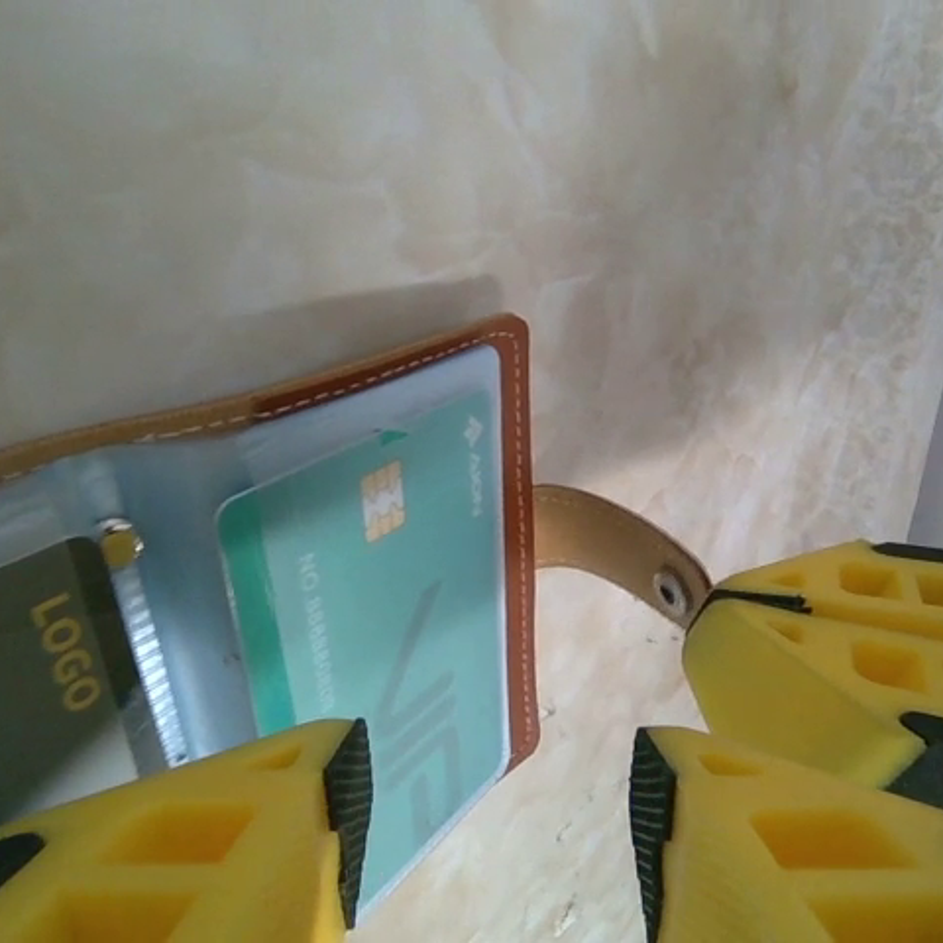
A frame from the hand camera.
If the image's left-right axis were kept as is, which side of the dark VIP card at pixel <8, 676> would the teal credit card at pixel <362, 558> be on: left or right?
right
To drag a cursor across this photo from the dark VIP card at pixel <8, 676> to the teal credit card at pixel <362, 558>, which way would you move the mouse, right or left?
right
